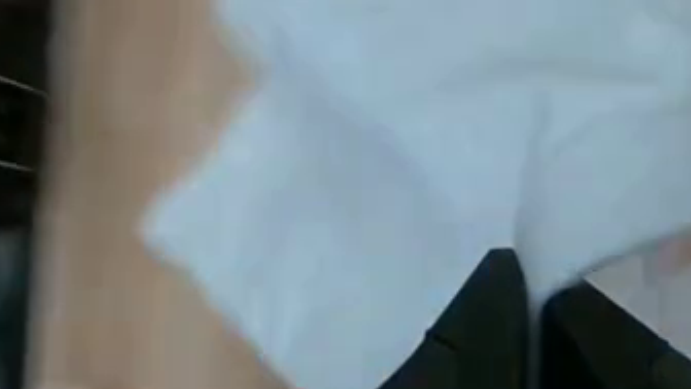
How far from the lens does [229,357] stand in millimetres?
331

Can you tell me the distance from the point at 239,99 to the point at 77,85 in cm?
11.3

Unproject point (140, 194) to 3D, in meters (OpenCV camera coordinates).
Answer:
(-0.105, -0.001, 0.375)

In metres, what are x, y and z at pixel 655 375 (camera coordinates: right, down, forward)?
(0.031, 0.018, 0.063)

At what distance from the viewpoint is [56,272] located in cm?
38.9

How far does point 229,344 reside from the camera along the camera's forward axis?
1.089 feet

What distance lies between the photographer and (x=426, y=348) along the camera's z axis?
72 millimetres

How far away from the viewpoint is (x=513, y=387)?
63 millimetres

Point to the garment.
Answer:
(525,215)

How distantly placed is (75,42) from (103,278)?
0.482 feet

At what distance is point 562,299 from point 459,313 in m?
0.014

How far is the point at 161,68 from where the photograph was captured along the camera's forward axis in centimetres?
38.9

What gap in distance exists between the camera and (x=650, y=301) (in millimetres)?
236

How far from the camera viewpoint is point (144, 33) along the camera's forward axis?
400 mm

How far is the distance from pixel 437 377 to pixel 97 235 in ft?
1.133
